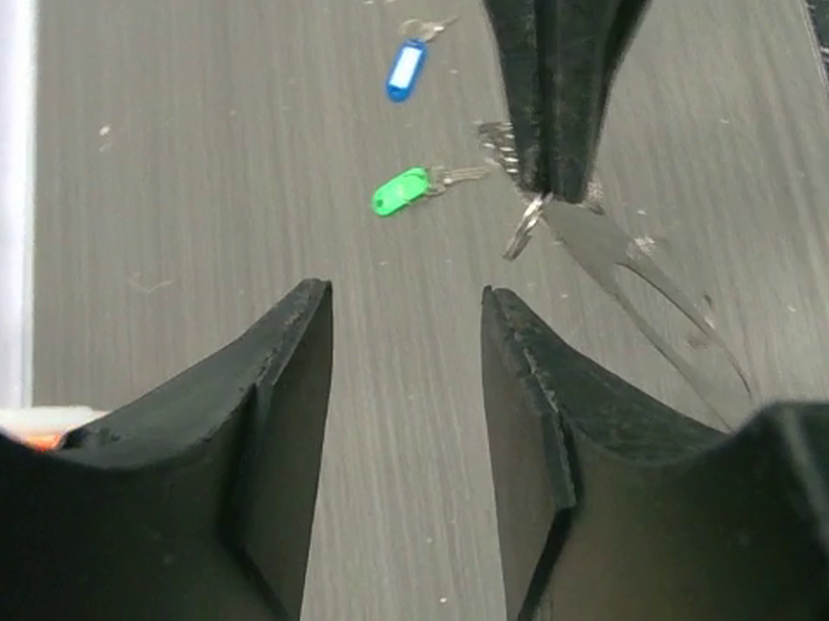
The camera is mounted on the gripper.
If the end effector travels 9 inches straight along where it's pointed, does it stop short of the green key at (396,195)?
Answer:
yes
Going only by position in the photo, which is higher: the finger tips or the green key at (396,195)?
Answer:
the green key at (396,195)
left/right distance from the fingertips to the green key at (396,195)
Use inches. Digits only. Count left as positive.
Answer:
0.5
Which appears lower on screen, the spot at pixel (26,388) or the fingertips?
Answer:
the spot at pixel (26,388)
